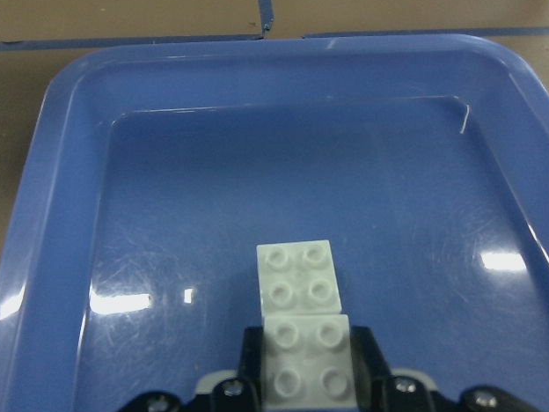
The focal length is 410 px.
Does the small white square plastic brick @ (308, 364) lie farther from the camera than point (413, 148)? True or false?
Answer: false
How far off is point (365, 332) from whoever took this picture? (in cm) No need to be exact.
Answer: 15 centimetres
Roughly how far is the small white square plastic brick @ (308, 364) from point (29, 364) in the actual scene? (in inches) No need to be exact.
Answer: 4 inches
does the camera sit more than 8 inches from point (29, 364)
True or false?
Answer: false
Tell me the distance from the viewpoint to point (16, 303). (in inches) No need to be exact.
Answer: 6 inches
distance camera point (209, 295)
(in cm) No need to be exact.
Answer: 19 centimetres
